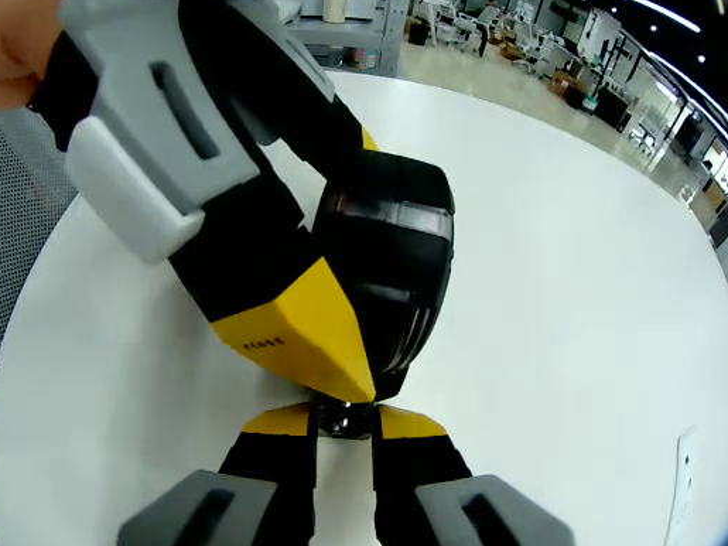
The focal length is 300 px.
Question: Estimate the true distance between the surface at <168, 309> and the small blade hook located at <348, 416>.
(A) 4.5 inches
(B) 7.9 inches
(C) 13.9 inches
Answer: (A) 4.5 inches

Question: What is the distance between the camera and the small blade hook located at <348, 416>?
(A) 3.1 inches
(B) 4.4 inches
Answer: (B) 4.4 inches

Question: How far does the surface at <441, 289> sit from the surface at <154, 352>?
(A) 5.7 inches
(B) 1.2 inches
(C) 12.6 inches
(D) 2.6 inches
Answer: (A) 5.7 inches

Question: How far are the surface at <358, 464> and the surface at <421, 120> from each other?
(A) 5.8 inches
(B) 12.0 inches
(C) 2.8 inches
Answer: (B) 12.0 inches

Question: Along the viewing direction, how far away is the surface at <477, 191>?
(A) 13.3 inches
(B) 9.0 inches
Answer: (B) 9.0 inches

Question: From this vantage point, how far off is the surface at <154, 352>?
(A) 5.0 inches
(B) 1.0 inches
(C) 2.3 inches
(D) 0.5 inches
Answer: (A) 5.0 inches

Question: Estimate depth: the surface at <441, 289>.
(A) 3.4 inches
(B) 6.6 inches
Answer: (A) 3.4 inches

Question: Going by depth from the camera, is the surface at <421, 120> the nearer one relative to the surface at <358, 464>?
(A) Yes
(B) No
Answer: (B) No

